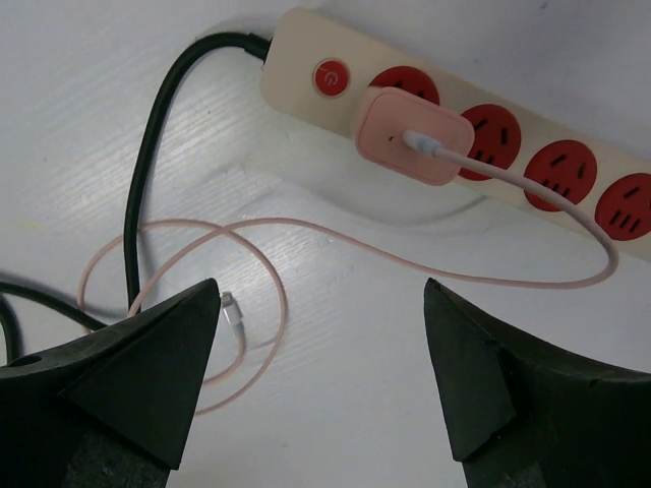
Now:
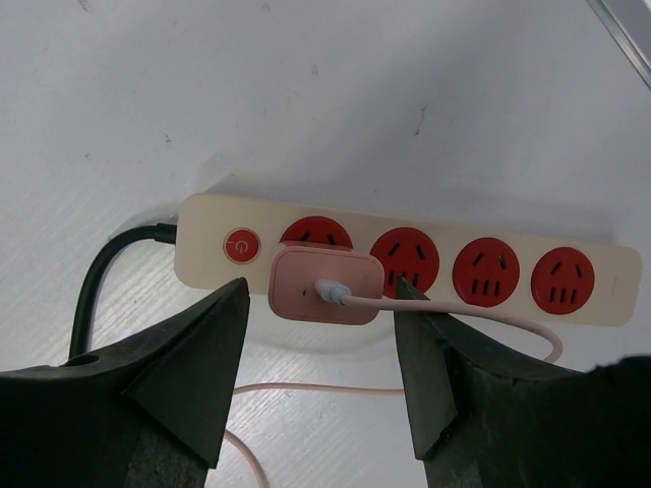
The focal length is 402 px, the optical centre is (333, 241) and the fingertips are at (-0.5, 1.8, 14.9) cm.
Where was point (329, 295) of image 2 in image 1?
[419, 145]
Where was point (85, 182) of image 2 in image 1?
out of view
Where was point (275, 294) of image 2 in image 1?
[363, 130]
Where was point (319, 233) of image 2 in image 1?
[412, 86]
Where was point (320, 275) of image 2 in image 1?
[411, 126]
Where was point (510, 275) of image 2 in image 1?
[582, 185]
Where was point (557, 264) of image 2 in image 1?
[634, 189]
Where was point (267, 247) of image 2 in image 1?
[355, 87]
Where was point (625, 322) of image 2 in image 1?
out of view
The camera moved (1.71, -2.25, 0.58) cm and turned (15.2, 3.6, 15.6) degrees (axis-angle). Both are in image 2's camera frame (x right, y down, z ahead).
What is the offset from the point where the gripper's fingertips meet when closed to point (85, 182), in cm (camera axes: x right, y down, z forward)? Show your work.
Same point in image 1: out of view, so can't triangulate
Depth by eye ~ 20.5 cm
Right of the camera ~ -12.8 cm
Down from the camera ~ -3.1 cm
From the fingertips = (right, down, depth) - fingertips = (-12.8, -3.1, 20.5) - (-0.5, 1.8, 14.9) = (-12.3, -4.9, 5.6) cm
Between the fingers? no
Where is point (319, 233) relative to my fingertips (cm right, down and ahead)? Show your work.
Same point in image 1: (412, 86)
Lens distortion: small
With the camera's turn undone = (412, 86) rotated by (-15.2, -3.6, -15.6) degrees = (355, 188)
Disparity in y = 188 - 233 = -45 px
Pixels from centre = 188 - 241 = -53 px
Depth = (focal length * move down - pixels from centre * move ahead) / disparity = (402 * (-2.25) - (-53) * 0.58) / (-45) = (-904.5 - (-30.74)) / (-45) = -873.76 / (-45) = 19.4 cm
Right of the camera = (x - centre x) * depth / focal length = (319 - 333) * 19.4 / 402 = -0.7 cm
Down from the camera = (y - centre y) * depth / focal length = (233 - 241) * 19.4 / 402 = -0.4 cm
From the fingertips = (right, down, depth) - fingertips = (-0.7, -0.4, 19.4) - (-0.5, 1.8, 14.9) = (-0.2, -2.2, 4.5) cm
Between the fingers? no
